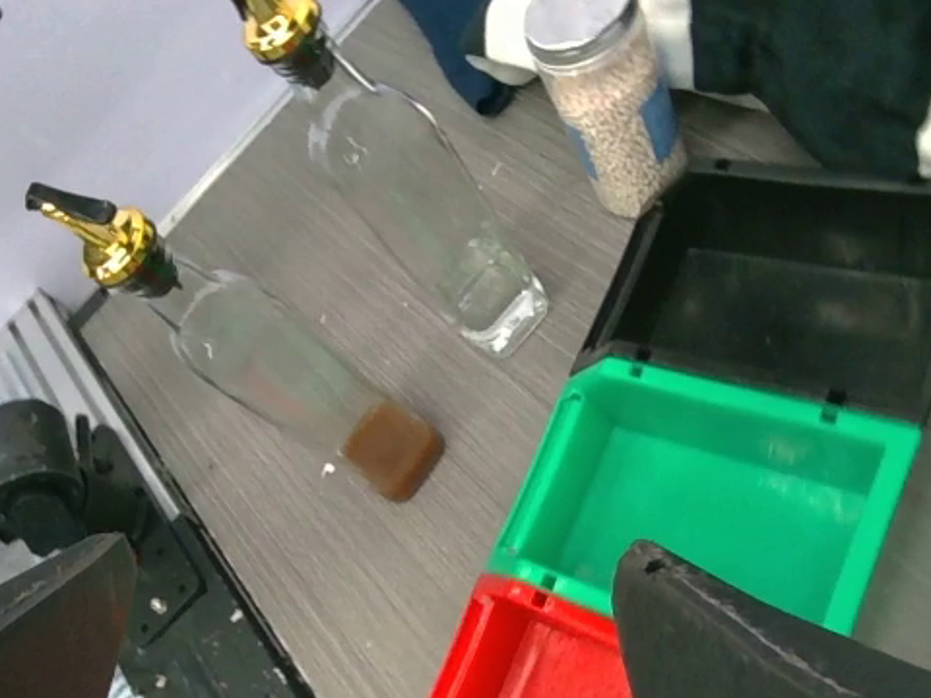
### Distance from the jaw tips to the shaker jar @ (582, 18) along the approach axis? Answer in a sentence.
The approach depth from the fingertips to the shaker jar @ (582, 18) is about 0.347 metres.

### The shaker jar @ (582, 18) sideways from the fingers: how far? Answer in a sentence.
I need to move sideways to line up with the shaker jar @ (582, 18), and the move is 0.104 metres right.

